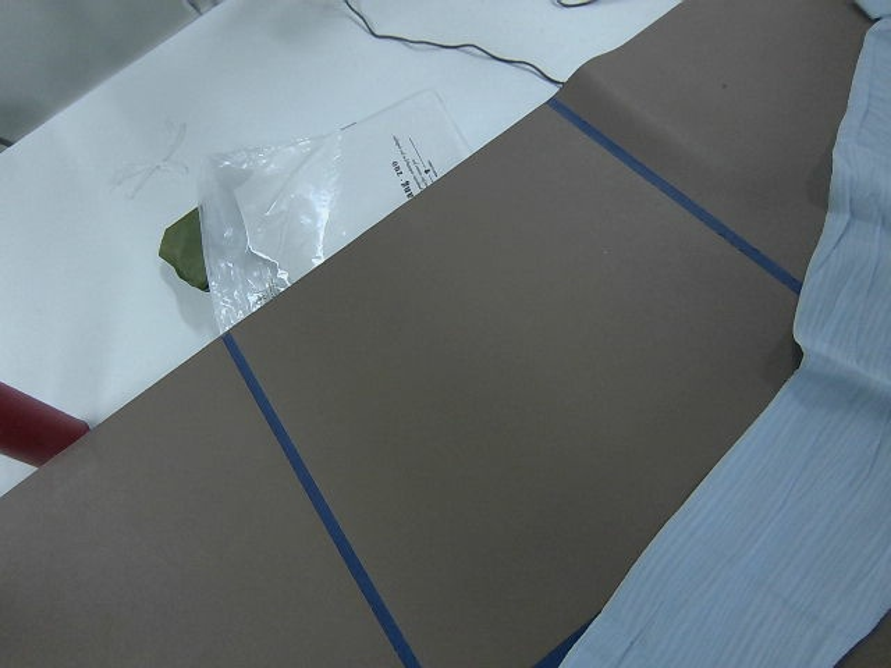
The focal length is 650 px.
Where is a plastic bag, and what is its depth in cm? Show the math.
Position in the image: (283, 205)
Edges: (205, 252), (434, 94)
Size in pixels = sqrt((434 - 205)^2 + (252 - 94)^2) = 278 px
Actual size: about 36.1 cm
Depth = focal length * actual size / size in pixels = 650 * 36.1 / 278 = 84.4 cm
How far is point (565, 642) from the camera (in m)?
0.43
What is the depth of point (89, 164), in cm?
97.2
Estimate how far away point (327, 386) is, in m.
0.57
